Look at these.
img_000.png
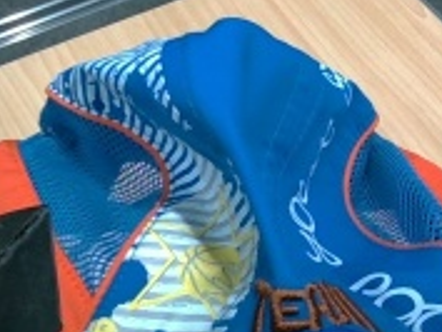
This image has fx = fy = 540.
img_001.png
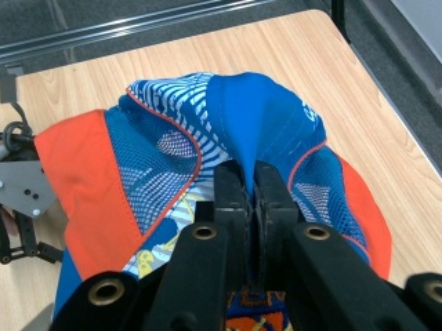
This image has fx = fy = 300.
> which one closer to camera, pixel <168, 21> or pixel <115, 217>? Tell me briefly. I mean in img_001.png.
Pixel <115, 217> is closer.
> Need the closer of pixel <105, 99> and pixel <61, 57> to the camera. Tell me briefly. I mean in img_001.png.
Pixel <105, 99>.
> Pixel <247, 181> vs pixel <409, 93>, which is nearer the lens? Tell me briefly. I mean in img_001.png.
Pixel <247, 181> sits closer.
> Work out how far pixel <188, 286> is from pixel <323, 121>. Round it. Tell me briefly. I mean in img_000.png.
I get 6 cm.
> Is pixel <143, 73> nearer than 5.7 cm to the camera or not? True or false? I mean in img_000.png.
False
